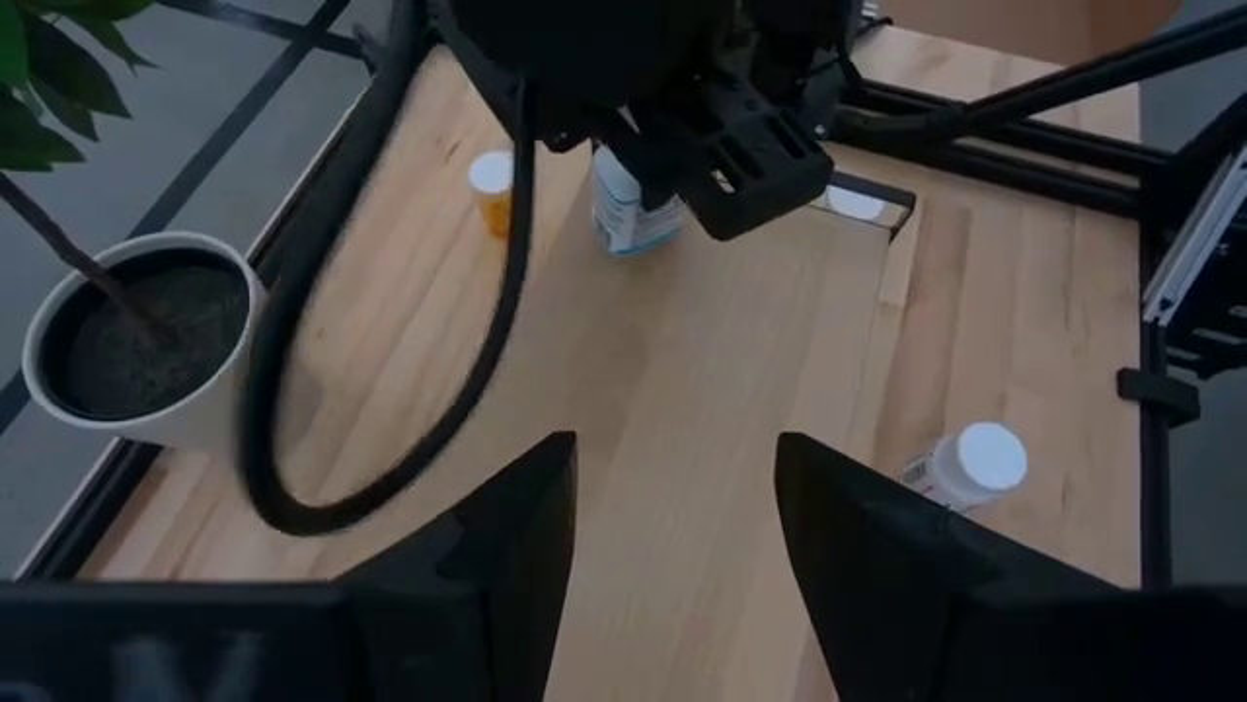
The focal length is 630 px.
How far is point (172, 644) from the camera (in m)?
0.034
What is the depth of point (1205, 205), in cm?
51.3
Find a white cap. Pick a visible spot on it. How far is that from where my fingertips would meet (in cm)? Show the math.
Where the fingertips would meet: pixel (686, 467), depth: about 11.0 cm
White cap: pixel (988, 445), depth: about 39.7 cm
Ahead = object depth - fingertip depth = 39.7 - 11.0 = 28.7 cm
Right of the fingertips: about 21.9 cm
Down from the fingertips: about 3.7 cm
Distance = sqrt(ahead^2 + right^2 + down^2) = sqrt(28.7^2 + 21.9^2 + 3.7^2) = 36.3 cm
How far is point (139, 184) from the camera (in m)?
1.730
